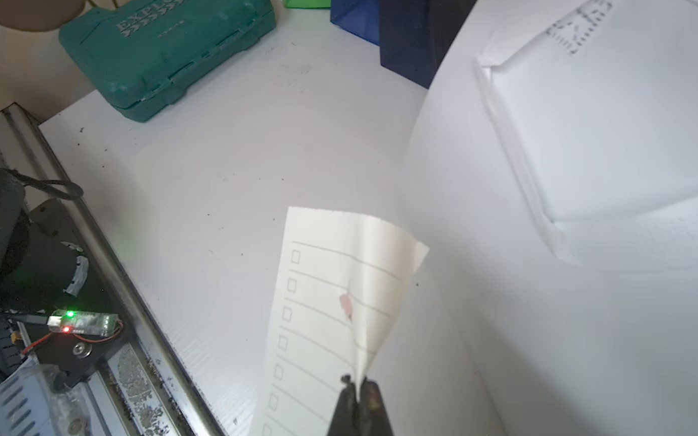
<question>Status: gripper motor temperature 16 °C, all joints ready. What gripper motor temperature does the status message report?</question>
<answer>The status message reports a gripper motor temperature of 16 °C.</answer>
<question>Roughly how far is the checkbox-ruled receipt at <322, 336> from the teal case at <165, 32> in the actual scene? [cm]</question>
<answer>around 47.6 cm</answer>
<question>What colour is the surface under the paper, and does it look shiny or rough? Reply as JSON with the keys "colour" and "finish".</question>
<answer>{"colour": "white", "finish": "shiny"}</answer>
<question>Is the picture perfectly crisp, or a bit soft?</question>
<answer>A bit soft</answer>
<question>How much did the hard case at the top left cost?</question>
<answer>I can't tell what the case cost from a photo.</answer>
